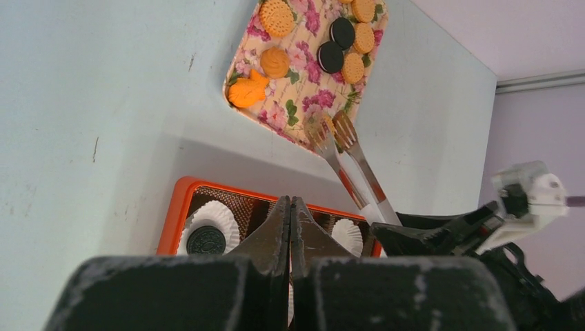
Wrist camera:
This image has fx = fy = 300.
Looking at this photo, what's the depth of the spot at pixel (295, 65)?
~419 millimetres.
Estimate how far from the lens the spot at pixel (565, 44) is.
~607 millimetres.
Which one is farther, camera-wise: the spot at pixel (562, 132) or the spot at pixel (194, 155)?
The spot at pixel (562, 132).
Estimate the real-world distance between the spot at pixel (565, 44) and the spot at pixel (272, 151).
~663 millimetres.
